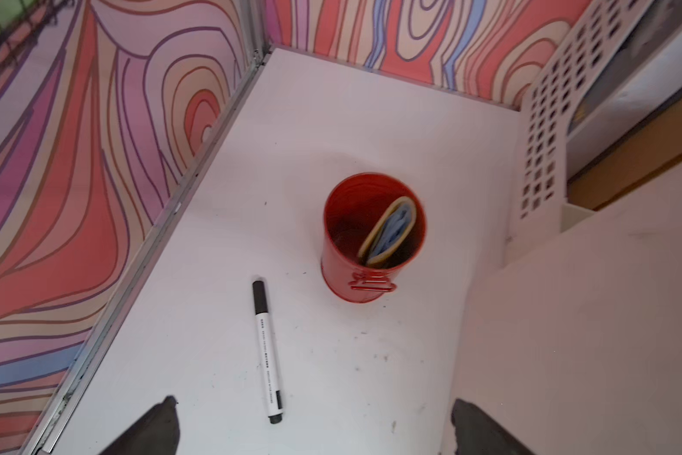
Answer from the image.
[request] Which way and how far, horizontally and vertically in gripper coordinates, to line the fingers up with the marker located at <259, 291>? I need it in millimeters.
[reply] In the gripper frame, pointing the fingers straight at the marker located at <259, 291> calls for a shift of 61 millimetres to the left and 105 millimetres down.
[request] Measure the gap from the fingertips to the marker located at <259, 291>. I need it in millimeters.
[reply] Looks like 263 millimetres.
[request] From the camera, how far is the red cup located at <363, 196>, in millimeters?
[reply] Maybe 299 millimetres.
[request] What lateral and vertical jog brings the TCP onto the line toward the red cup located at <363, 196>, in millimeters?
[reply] The offset is 55 millimetres to the right and 5 millimetres up.
